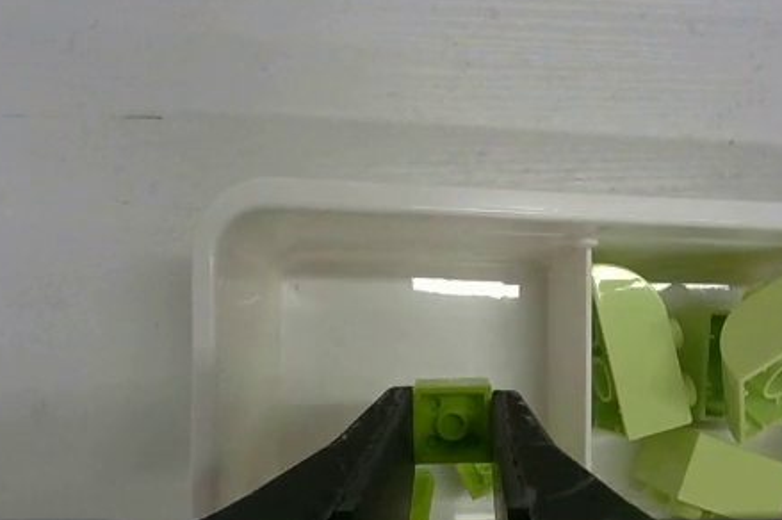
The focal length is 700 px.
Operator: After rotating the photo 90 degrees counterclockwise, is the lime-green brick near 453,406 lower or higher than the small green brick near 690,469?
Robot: lower
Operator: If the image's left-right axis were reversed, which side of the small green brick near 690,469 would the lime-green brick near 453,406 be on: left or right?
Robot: right
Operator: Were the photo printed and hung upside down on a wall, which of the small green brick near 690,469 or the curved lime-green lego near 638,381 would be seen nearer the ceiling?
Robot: the small green brick
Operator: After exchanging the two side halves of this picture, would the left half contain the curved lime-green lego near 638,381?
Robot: yes
